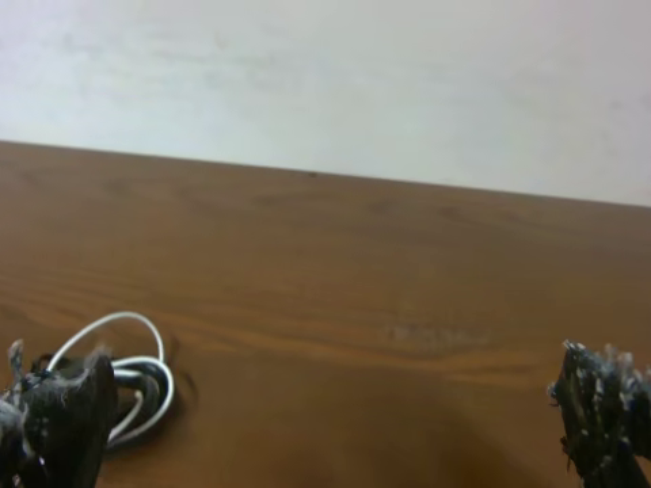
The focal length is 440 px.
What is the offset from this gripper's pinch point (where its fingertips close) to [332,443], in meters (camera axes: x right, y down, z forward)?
(0.004, 0.088, 0.174)

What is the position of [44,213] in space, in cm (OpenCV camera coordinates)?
(-30.8, -3.3, 47.9)

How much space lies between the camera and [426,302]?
15.30 inches

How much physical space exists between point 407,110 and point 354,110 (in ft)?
0.207

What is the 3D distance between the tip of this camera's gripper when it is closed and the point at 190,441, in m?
0.206

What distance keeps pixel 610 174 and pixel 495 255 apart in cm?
21.4

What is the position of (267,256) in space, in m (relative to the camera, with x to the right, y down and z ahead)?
(-0.056, 0.013, 0.434)

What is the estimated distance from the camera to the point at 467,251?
0.465 m

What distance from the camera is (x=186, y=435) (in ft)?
0.879

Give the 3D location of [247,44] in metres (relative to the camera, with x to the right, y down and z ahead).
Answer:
(-0.091, -0.233, 0.510)

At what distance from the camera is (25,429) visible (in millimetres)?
66

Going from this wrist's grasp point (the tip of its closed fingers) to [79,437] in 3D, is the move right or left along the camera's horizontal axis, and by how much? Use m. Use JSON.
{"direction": "left", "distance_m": 0.045}

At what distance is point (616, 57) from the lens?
474 millimetres

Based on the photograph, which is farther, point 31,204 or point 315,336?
point 31,204

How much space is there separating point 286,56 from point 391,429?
0.418 m

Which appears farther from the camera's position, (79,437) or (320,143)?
(320,143)

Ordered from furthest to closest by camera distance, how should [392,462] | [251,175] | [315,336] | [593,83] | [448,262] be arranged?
[251,175], [593,83], [448,262], [315,336], [392,462]

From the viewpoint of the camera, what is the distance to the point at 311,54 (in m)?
0.506

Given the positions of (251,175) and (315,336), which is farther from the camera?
(251,175)

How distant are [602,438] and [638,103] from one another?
55.2cm

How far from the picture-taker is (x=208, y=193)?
54.0cm

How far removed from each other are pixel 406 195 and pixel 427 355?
0.903 feet

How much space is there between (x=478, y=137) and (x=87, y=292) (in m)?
0.452

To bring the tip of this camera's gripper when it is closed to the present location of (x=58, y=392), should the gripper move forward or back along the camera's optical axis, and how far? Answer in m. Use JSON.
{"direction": "back", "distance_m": 0.019}

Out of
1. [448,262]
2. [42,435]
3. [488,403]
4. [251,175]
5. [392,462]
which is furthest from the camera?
[251,175]

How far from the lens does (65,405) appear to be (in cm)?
7.5

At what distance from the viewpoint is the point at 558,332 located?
0.365 metres
